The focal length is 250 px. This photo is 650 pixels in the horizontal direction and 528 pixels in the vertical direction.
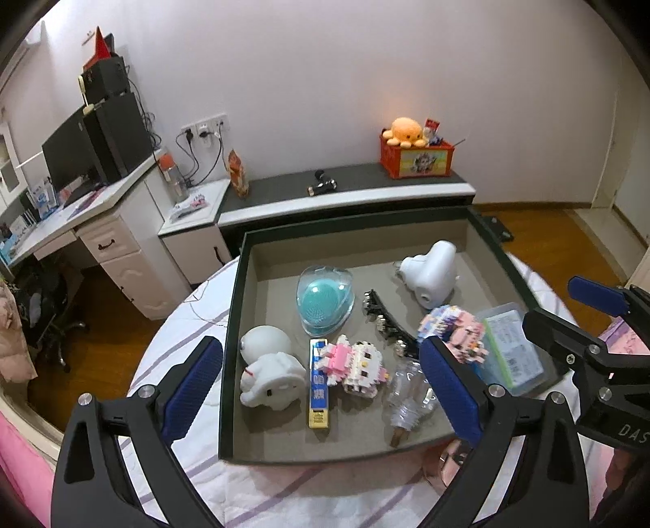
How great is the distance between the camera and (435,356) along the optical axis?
0.301 feet

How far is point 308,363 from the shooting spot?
220 millimetres

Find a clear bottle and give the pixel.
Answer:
(410, 394)

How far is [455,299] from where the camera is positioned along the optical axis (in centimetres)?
24.7

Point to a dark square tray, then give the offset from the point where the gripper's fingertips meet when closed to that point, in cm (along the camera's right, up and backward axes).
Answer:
(232, 325), offset (-7.4, -1.4, -6.9)

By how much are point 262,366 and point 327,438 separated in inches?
3.21

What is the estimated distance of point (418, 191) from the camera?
0.998 metres

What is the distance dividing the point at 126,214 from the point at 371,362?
3.289ft

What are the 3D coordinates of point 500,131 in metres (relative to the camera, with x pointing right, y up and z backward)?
(1.138, 0.852, -1.092)

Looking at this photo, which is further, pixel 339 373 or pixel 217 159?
pixel 217 159

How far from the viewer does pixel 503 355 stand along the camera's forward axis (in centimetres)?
16.2

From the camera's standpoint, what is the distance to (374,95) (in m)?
0.986

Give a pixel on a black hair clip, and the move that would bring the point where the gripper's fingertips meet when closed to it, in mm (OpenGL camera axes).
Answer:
(386, 325), offset (63, -19, -94)

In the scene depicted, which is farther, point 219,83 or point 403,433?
point 219,83

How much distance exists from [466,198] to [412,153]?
1.104ft

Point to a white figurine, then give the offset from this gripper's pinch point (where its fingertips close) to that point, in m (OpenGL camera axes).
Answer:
(268, 366), offset (-0.036, -0.037, -0.040)

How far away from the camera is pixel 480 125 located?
1078 mm

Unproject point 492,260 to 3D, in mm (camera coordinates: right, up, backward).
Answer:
(197, 8, -235)

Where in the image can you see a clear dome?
(323, 299)

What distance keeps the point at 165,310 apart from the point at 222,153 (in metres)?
0.859

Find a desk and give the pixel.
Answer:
(83, 215)

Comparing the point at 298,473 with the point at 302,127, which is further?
the point at 302,127

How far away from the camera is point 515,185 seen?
1.374 metres
